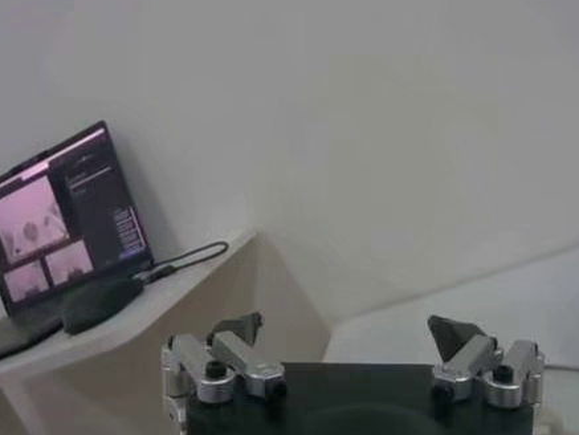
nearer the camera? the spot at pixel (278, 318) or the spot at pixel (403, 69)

The spot at pixel (403, 69) is in front.

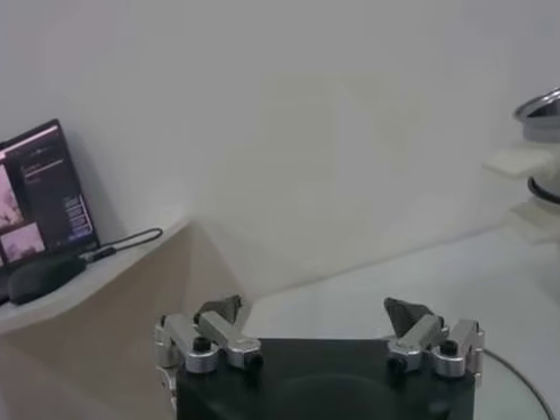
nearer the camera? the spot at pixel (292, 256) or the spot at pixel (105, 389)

The spot at pixel (292, 256) is in front.

